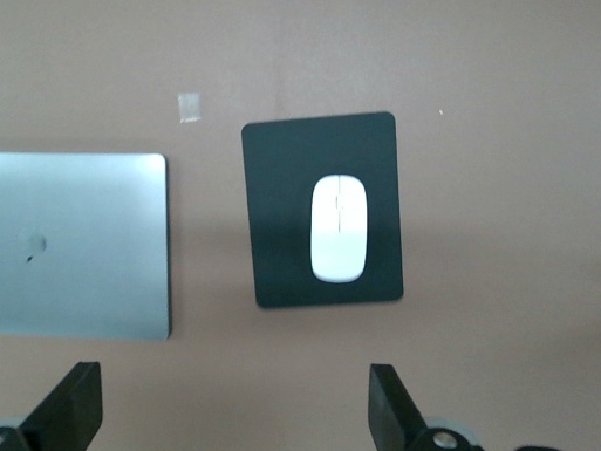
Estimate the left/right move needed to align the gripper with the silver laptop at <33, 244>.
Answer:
9.9 in to the left
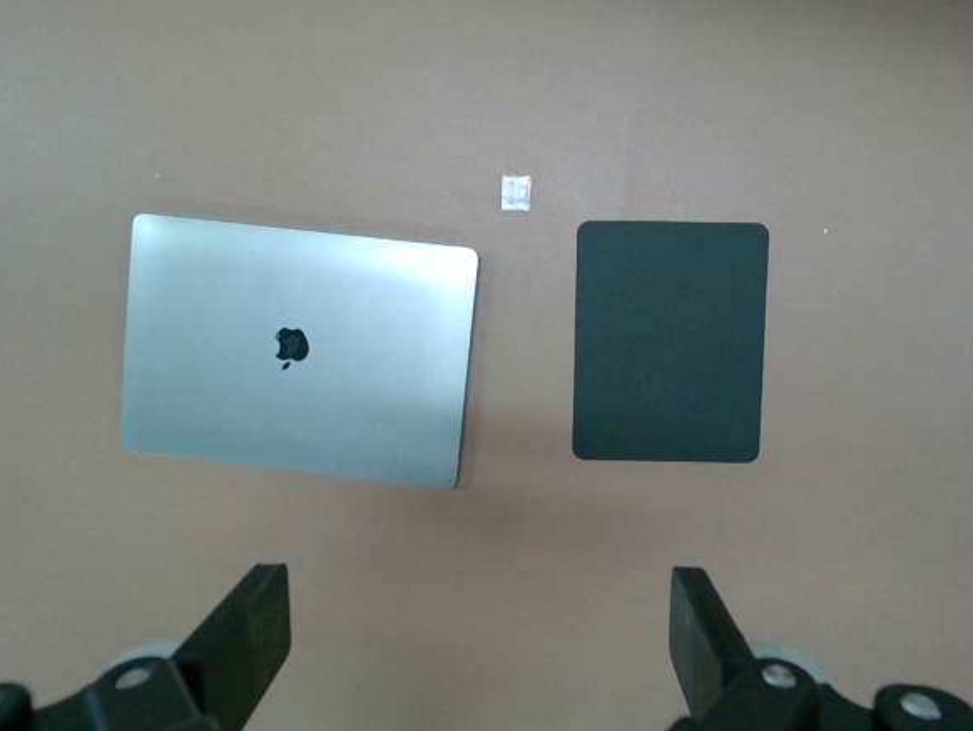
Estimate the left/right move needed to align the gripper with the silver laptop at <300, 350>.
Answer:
7.2 in to the left
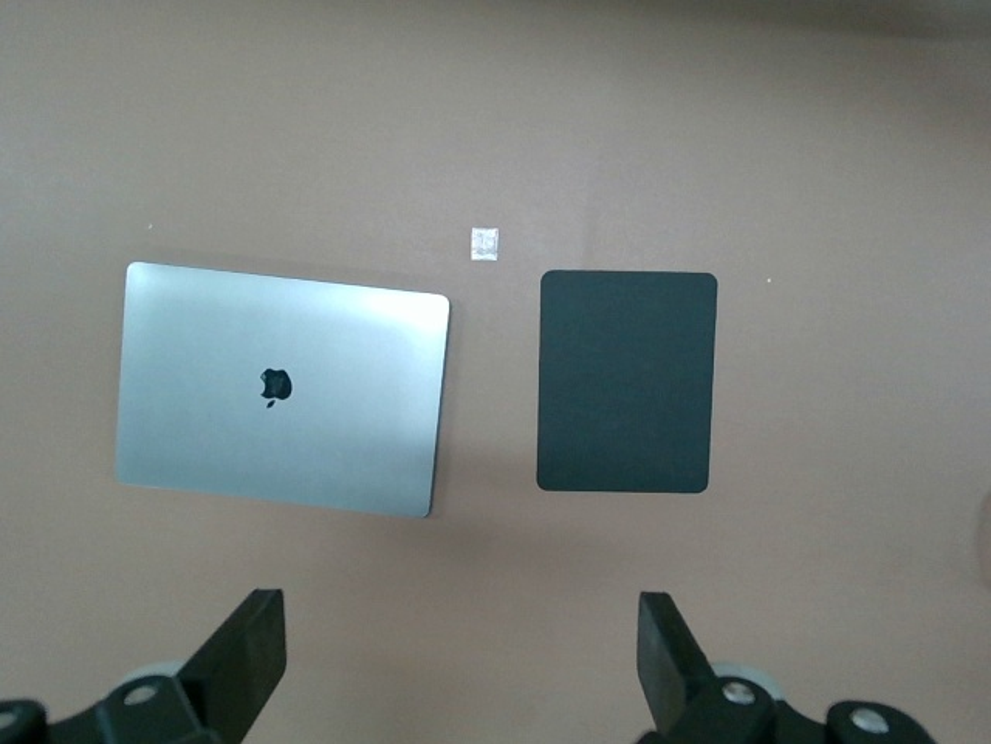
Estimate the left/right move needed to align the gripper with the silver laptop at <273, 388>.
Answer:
8.0 in to the left
